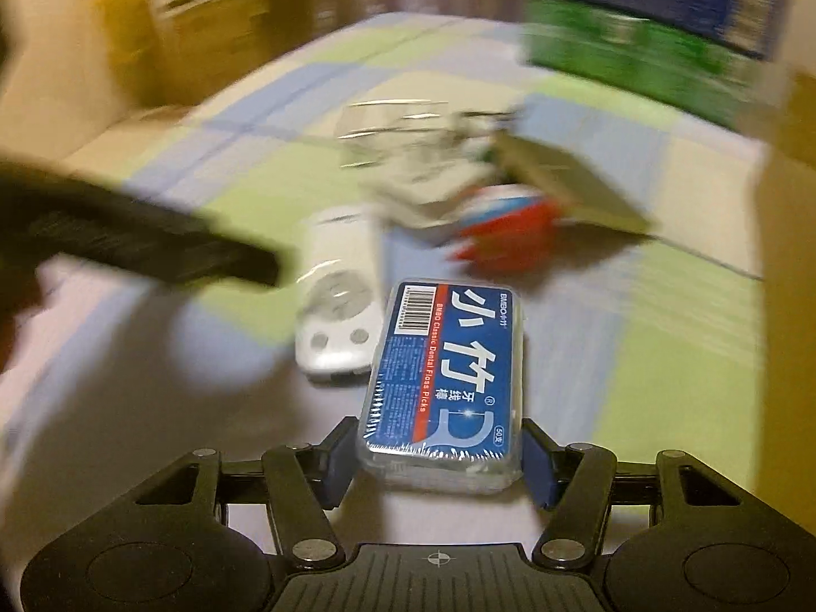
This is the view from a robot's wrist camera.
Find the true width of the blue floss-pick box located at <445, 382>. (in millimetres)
Approximately 50 mm.
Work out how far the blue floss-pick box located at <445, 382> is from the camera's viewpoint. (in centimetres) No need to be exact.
Approximately 14 cm.
